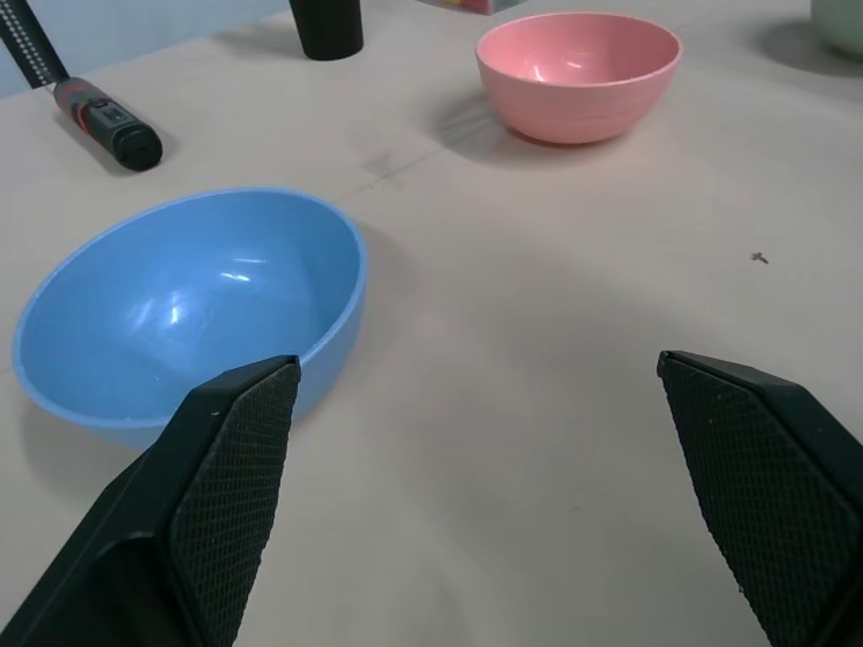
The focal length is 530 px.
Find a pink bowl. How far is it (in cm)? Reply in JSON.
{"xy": [571, 64], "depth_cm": 40.5}
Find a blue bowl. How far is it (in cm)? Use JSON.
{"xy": [211, 283], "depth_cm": 28.0}
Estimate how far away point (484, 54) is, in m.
0.373
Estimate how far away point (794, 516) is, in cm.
6.6
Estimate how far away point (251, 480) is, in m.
0.076
